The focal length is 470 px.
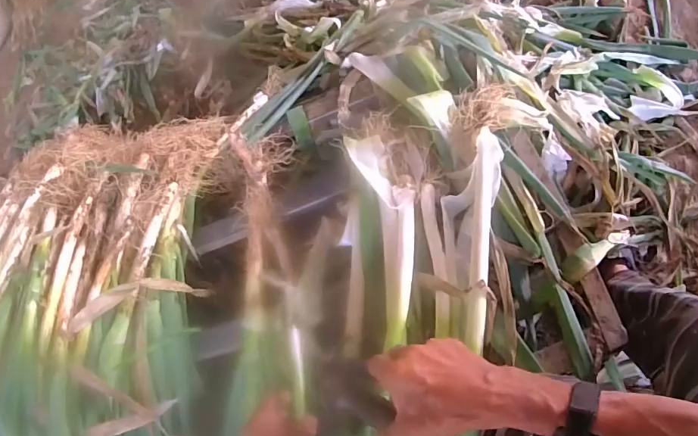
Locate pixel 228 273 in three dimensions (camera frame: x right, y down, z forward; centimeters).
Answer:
(-26.0, 12.2, 98.4)

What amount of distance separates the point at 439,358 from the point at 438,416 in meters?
0.048

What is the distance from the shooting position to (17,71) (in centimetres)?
159.6

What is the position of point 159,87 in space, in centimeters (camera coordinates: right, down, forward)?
(-54.9, -37.5, 123.5)

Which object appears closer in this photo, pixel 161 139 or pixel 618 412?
pixel 618 412

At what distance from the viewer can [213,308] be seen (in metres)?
1.021

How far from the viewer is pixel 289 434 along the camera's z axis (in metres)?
0.452

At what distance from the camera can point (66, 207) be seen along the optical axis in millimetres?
636

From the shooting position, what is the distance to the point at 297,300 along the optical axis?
2.005ft

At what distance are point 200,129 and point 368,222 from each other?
31.9cm

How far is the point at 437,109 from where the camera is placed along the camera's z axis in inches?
24.43

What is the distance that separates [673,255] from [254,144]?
2.545 ft

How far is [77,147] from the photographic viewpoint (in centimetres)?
61.6

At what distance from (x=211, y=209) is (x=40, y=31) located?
66.07 inches

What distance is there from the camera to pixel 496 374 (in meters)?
0.330

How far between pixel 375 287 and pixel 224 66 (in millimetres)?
853

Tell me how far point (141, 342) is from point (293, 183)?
1.558 feet

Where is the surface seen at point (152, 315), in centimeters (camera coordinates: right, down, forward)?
(-27.4, 14.2, 60.9)

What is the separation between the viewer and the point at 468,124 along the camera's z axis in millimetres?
592
